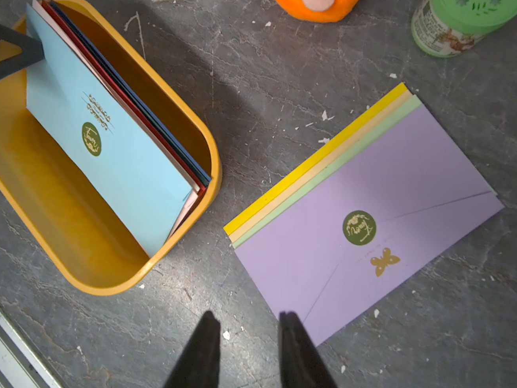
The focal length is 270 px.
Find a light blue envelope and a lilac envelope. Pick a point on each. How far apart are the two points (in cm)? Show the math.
Light blue envelope: at (117, 152), depth ≈ 23.4 cm
Lilac envelope: at (378, 196), depth ≈ 25.2 cm
Offset in the image plane ≈ 24.2 cm
Depth offset = 25.2 − 23.4 = 1.8 cm
Total distance = √(offset in the image plane² + depth offset²) = √(24.2² + 1.8²) = 24.3 cm
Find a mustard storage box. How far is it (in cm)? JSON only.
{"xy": [51, 221], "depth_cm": 24.2}
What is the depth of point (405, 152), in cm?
24.7
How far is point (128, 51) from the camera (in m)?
0.227
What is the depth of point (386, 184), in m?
0.251
